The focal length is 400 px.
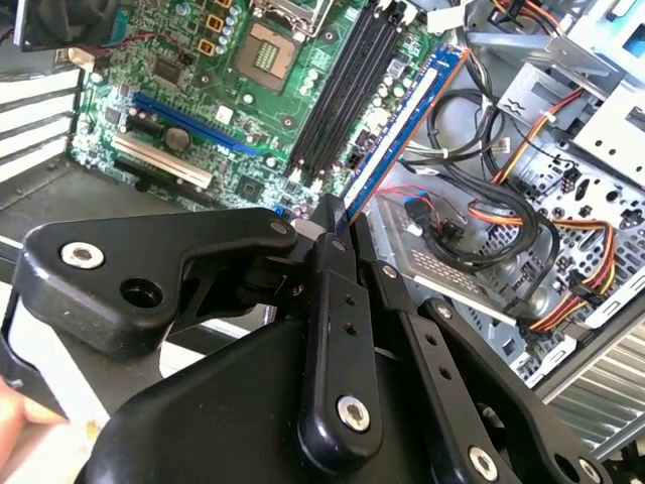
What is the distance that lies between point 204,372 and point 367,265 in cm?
7.1

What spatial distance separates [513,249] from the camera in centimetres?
28.9

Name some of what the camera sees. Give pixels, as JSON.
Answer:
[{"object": "ram", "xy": [398, 125]}]

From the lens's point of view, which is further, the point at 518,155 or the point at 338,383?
the point at 518,155

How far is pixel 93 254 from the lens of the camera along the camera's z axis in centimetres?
7.2

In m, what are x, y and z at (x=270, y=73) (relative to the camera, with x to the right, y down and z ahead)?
(-0.041, -0.136, 0.322)

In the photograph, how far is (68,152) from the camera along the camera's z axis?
35.3 cm

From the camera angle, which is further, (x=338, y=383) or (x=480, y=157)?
(x=480, y=157)

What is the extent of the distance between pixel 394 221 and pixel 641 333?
36.5 cm

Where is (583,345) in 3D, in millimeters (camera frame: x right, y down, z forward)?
(177, 70, 266)

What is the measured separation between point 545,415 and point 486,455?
0.095ft

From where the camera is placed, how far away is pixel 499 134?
31.6 cm

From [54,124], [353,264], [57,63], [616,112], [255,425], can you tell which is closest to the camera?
[255,425]

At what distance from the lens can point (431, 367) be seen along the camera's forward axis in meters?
0.082

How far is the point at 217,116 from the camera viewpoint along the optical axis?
339 millimetres

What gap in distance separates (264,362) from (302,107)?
296 millimetres

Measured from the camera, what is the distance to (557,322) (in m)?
0.277

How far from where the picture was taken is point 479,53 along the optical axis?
0.316 meters
